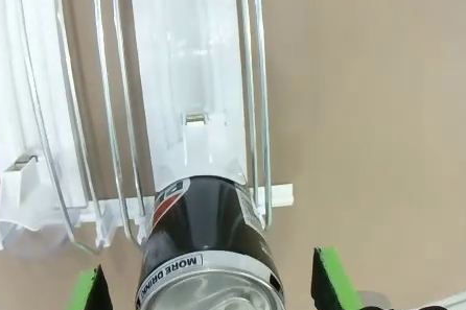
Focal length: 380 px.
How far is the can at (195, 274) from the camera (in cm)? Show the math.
Real span ≈ 4.9 cm
Endpoints: (141, 274), (277, 274)
Span in pixels = 277 - 141 = 136 px
Distance = focal length · real span / span in pixels = 380 · 4.9 / 136 = 13.7 cm
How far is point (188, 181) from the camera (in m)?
0.18
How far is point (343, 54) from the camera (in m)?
0.24
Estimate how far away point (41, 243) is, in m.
0.28
